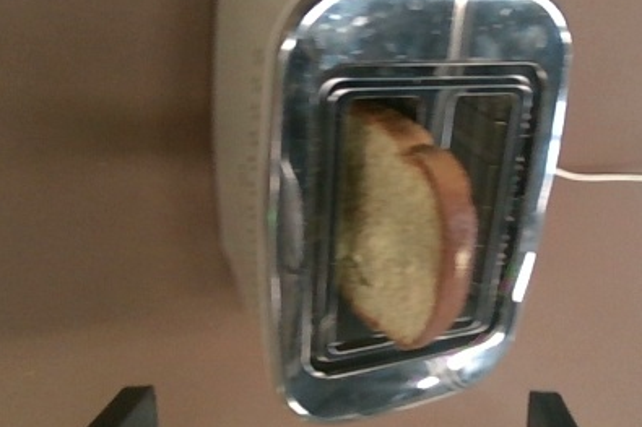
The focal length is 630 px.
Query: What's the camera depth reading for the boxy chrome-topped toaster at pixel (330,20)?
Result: Roughly 26.1 cm.
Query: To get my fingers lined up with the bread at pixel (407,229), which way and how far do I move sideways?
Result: 1.9 cm to the right or so.
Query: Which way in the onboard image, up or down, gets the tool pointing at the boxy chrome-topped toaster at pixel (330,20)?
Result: It's up.
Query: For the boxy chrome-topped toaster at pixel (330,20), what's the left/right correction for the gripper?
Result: 1.3 cm to the left, approximately.
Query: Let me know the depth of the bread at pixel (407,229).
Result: Maybe 28.2 cm.
